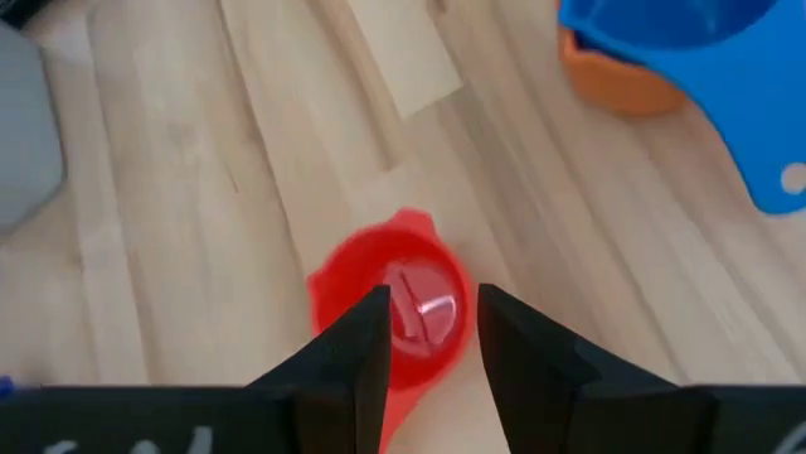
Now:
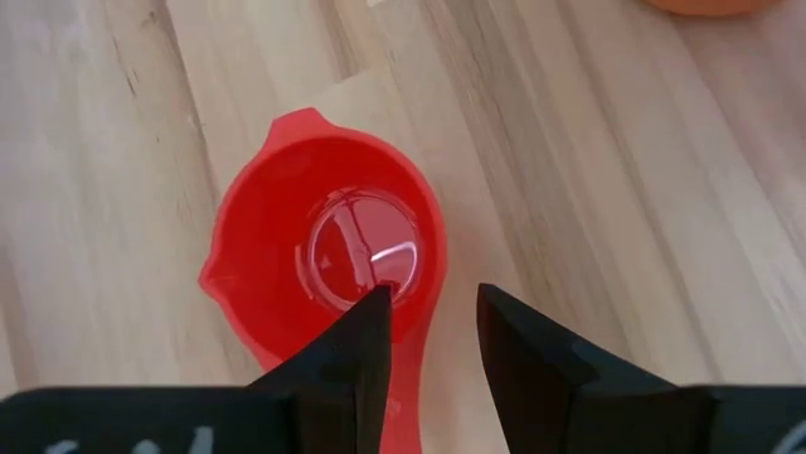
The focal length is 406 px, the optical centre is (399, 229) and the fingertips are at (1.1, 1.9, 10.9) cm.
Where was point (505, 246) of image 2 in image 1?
[513, 290]
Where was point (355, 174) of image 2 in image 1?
[404, 247]
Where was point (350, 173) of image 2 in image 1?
[401, 246]
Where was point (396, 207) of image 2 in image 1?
[435, 270]
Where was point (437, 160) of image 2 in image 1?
[457, 228]
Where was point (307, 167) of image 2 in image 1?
[373, 242]
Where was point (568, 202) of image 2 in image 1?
[557, 253]
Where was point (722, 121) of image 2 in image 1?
[667, 189]
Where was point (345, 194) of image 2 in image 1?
[399, 262]
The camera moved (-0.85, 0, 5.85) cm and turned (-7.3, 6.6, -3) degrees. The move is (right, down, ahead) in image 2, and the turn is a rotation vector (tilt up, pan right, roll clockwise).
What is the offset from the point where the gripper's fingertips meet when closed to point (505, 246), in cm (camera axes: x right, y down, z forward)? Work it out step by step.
In image 1: (513, 290)
Lens distortion: small
Corrected for the turn = (513, 290) rotated by (7.3, -6.6, 3) degrees = (461, 241)
Shift in x = 461 - 505 = -44 px
Pixels from centre = 461 - 399 = 62 px
Depth = (focal length * move right - pixels from centre * move ahead) / shift = (406 * (-0.85) - 62 * 5.85) / (-44) = (-345.1 - 362.7) / (-44) = -707.8 / (-44) = 16.1 cm
Right of the camera = (x - centre x) * depth / focal length = (505 - 399) * 16.1 / 406 = 4.2 cm
Down from the camera = (y - centre y) * depth / focal length = (246 - 229) * 16.1 / 406 = 0.7 cm
Offset = (right, down, depth) - fingertips = (4.2, 0.7, 16.1) - (1.1, 1.9, 10.9) = (3.1, -1.2, 5.2) cm
Between the fingers? no
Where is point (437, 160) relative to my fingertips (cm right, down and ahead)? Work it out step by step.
In image 1: (457, 228)
Lens distortion: small
Corrected for the turn = (457, 228) rotated by (7.3, -6.6, 3) degrees = (411, 178)
Shift in x = 411 - 437 = -26 px
Pixels from centre = 411 - 399 = 12 px
Depth = (focal length * move right - pixels from centre * move ahead) / shift = (406 * (-0.85) - 12 * 5.85) / (-26) = (-345.1 - 70.2) / (-26) = -415.3 / (-26) = 16.0 cm
Right of the camera = (x - centre x) * depth / focal length = (437 - 399) * 16.0 / 406 = 1.5 cm
Down from the camera = (y - centre y) * depth / focal length = (160 - 229) * 16.0 / 406 = -2.7 cm
Offset = (right, down, depth) - fingertips = (1.5, -2.7, 16.0) - (1.1, 1.9, 10.9) = (0.4, -4.6, 5.1) cm
Between the fingers? no
